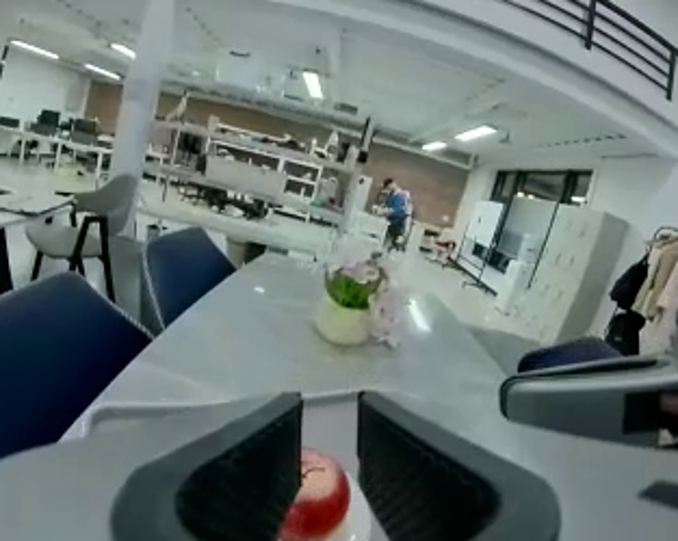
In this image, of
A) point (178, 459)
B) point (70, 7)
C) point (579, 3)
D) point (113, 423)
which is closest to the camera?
point (178, 459)

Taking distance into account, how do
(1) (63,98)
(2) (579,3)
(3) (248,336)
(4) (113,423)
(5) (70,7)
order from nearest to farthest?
(4) (113,423) < (3) (248,336) < (2) (579,3) < (5) (70,7) < (1) (63,98)

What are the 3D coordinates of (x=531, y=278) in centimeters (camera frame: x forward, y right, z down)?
(436.9, 278.3, 14.6)

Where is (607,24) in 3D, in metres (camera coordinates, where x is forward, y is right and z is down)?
(2.279, 2.825, -2.475)

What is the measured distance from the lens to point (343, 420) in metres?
0.422

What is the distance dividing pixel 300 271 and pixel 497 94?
3.702 metres

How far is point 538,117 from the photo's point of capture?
356.7 cm

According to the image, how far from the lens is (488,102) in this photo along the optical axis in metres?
3.618

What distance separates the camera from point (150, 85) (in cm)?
230.1

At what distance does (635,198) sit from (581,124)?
1.102 meters

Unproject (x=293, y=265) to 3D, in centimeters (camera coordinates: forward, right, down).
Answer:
(103.9, -14.5, -1.7)

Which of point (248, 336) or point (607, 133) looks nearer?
point (248, 336)

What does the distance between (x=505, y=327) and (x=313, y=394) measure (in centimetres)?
431.6

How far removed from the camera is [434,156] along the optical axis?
5.529 metres

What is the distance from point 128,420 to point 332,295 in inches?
16.59

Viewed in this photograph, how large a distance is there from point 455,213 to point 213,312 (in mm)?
5836

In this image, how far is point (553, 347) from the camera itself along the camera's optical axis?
0.915 m

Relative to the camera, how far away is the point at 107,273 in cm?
146.3

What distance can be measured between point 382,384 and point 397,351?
0.140m

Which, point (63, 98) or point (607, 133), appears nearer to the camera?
point (607, 133)

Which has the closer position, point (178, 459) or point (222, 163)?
point (178, 459)

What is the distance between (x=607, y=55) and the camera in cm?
237.6

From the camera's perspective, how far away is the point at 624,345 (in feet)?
8.135
